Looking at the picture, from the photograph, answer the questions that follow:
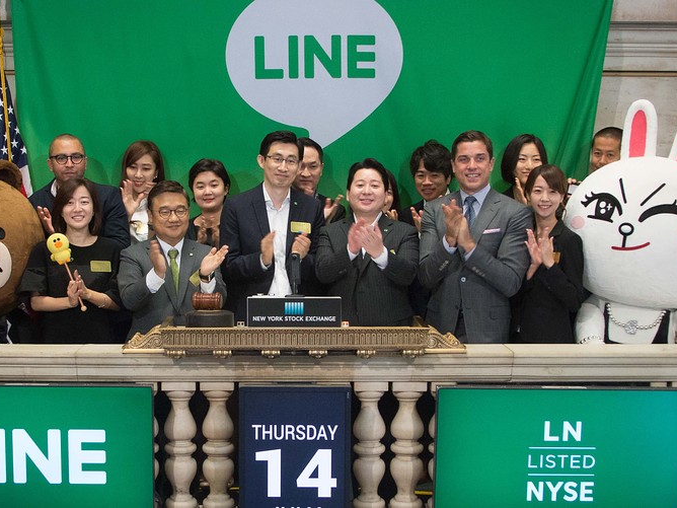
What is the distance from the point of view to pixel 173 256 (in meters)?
4.17

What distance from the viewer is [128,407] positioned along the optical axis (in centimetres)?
334

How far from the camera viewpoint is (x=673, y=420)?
342 centimetres

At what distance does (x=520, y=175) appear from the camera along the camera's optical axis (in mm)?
5142

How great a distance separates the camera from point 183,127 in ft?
18.7

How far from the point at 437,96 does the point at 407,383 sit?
2724mm

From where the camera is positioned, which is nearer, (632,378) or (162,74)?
(632,378)

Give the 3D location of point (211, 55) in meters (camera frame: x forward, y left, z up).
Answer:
(5.66, 0.82, 1.28)

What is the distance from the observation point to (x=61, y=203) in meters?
4.20

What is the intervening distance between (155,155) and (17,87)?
3.71ft

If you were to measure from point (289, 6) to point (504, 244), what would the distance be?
2350 mm

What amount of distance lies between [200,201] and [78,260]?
1033mm

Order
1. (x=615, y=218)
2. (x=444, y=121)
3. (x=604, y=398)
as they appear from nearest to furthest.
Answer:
(x=604, y=398)
(x=615, y=218)
(x=444, y=121)

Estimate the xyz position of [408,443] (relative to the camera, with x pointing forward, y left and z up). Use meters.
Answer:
(3.50, -0.28, -0.75)

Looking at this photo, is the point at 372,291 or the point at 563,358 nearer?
the point at 563,358

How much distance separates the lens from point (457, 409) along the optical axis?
3.38m

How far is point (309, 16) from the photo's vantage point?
5658mm

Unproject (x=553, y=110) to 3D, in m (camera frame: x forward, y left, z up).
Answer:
(5.69, -1.37, 0.92)

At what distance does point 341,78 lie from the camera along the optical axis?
5.68 m

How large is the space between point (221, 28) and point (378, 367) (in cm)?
302

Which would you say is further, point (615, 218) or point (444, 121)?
point (444, 121)

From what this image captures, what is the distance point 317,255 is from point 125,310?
101cm

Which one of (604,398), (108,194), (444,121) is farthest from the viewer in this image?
(444,121)
